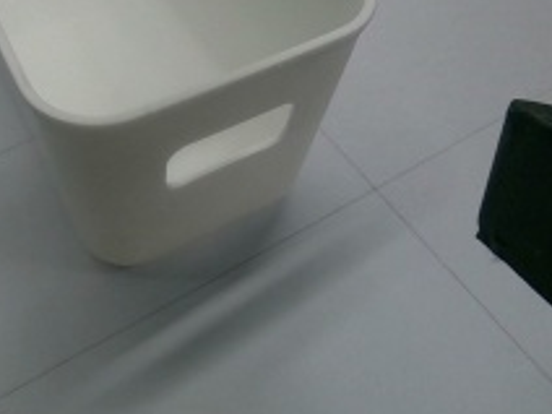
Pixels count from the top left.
estimated depth of point (x=446, y=199): 238 mm.
distance from camera to the bin near (x=162, y=50): 258 mm.
depth of point (x=102, y=48): 254 mm.
direct distance point (x=165, y=358)–the bin near (x=162, y=50): 143 mm.
depth gap point (x=238, y=225) vs point (x=165, y=358): 29 mm.
point (x=207, y=410) range from camera: 183 mm.
